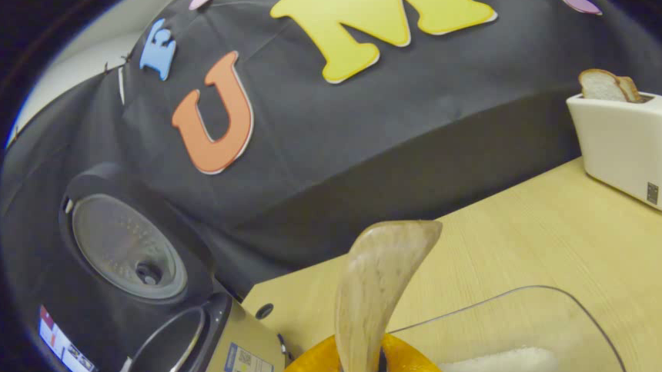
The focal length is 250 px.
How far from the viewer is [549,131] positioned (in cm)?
37.0

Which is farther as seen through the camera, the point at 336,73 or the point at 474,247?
the point at 336,73

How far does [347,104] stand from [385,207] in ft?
0.903

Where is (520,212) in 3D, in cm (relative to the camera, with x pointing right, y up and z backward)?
(31.3, -3.2, -33.6)

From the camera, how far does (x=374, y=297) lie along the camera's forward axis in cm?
7.7

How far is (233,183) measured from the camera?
0.701m

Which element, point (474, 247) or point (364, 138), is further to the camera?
point (364, 138)

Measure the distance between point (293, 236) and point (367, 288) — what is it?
64.9cm

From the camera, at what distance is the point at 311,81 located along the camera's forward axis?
0.514m

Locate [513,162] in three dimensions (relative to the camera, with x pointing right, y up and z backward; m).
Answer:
(0.371, 0.079, -0.432)

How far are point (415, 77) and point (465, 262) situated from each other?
15.35 inches

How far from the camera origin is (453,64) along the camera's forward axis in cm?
39.6

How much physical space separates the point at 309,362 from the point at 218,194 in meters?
0.743

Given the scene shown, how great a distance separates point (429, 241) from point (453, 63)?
0.474 m

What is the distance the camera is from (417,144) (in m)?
0.489

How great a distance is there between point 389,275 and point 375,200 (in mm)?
503

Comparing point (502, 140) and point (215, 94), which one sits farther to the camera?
point (215, 94)

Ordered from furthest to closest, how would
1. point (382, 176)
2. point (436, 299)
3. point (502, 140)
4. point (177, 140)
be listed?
1. point (177, 140)
2. point (382, 176)
3. point (502, 140)
4. point (436, 299)

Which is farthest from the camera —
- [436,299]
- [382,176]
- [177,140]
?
[177,140]

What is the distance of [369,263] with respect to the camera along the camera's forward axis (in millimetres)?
80

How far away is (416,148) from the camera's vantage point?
19.42 inches

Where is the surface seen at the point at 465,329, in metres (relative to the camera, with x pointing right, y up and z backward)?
(0.148, -0.173, -0.207)

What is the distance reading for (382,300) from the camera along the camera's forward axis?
0.076m
